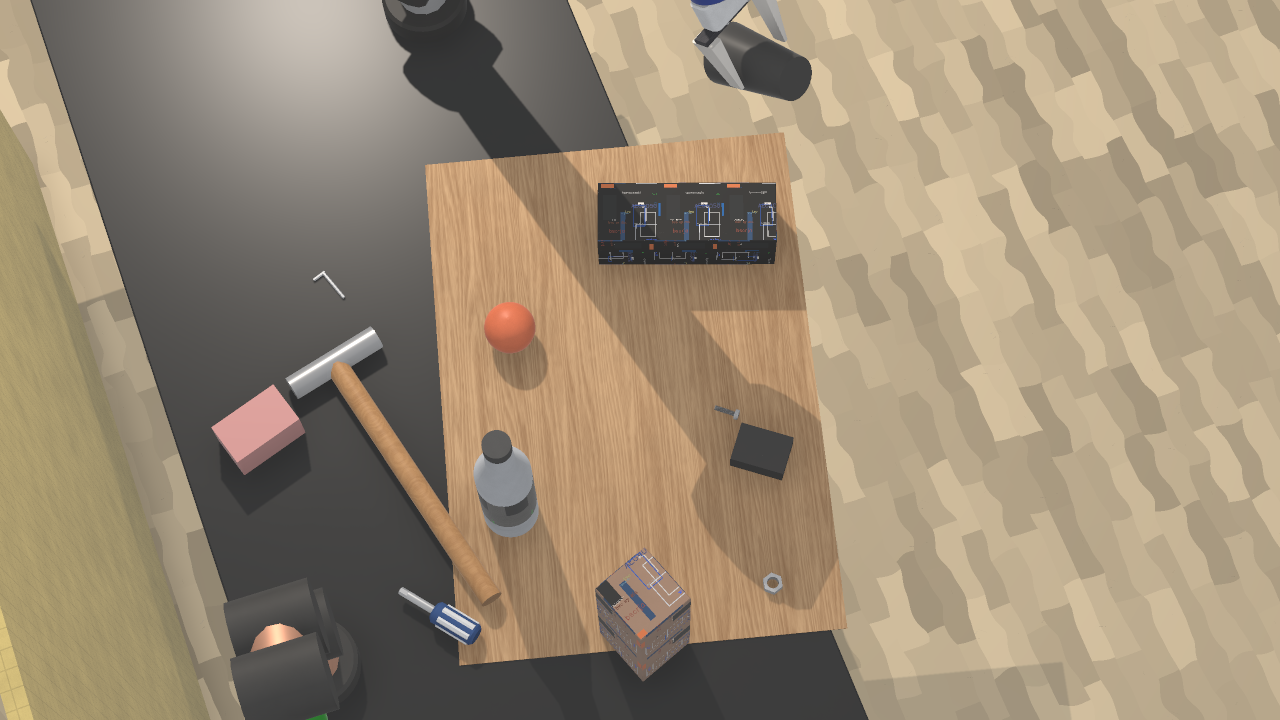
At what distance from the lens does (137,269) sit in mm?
2667

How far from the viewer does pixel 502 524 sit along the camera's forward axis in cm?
250.7

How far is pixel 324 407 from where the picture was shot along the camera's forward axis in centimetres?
260.7

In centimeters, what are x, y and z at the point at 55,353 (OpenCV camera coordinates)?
(-73.1, -0.8, 295.1)

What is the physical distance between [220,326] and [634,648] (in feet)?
2.043

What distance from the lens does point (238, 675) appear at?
205.1cm

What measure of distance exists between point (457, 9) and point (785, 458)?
65.8 cm

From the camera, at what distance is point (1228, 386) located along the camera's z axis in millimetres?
3340

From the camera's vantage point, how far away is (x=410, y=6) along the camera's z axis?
2724 millimetres

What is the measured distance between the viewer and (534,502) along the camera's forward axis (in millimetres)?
2503

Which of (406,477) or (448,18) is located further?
(448,18)

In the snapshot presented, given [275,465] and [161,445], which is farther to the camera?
[161,445]

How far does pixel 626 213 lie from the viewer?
8.552 feet

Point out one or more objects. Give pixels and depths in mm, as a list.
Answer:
- cup [762,64]: 2438 mm
- hammer [394,452]: 2560 mm

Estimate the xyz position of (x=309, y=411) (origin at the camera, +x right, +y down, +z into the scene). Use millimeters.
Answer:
(-365, 57, 2605)

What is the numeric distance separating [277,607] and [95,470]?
896 millimetres

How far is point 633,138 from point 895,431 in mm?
588

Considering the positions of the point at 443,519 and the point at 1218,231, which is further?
the point at 1218,231
